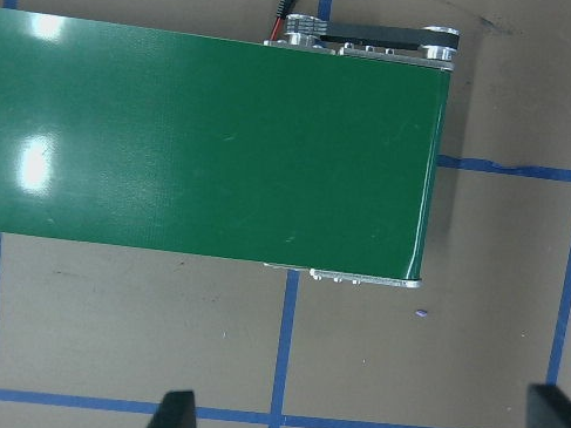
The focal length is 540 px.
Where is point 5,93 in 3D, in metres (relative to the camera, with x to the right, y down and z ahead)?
(-0.188, -0.082, 0.374)

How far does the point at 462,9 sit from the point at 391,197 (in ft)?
0.567

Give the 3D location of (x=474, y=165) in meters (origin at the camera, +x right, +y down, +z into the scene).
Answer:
(0.158, -0.040, 0.443)

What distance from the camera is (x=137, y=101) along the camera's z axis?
374mm

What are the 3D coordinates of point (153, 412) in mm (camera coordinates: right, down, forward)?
(-113, 170, 479)

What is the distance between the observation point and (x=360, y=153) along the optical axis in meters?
0.375

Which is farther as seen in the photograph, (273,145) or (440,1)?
(440,1)

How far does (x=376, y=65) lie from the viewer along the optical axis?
1.194 feet

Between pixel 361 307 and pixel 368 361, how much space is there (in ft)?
0.160

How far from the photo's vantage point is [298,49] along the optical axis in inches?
14.36

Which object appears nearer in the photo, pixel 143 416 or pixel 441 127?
pixel 441 127

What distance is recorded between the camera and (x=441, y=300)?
46.2 centimetres

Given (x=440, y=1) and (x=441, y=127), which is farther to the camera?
(x=440, y=1)

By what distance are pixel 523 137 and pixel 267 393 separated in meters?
0.307

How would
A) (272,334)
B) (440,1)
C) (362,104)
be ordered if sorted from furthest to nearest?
(272,334) > (440,1) > (362,104)

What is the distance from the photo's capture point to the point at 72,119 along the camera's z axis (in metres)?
0.376

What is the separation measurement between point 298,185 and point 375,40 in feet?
0.374

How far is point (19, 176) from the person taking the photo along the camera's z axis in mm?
382

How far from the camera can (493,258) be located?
1.494 ft

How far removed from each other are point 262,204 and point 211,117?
69 millimetres

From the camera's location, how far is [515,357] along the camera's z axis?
1.539ft

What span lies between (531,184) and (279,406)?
0.288 m

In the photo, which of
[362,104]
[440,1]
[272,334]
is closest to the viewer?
[362,104]
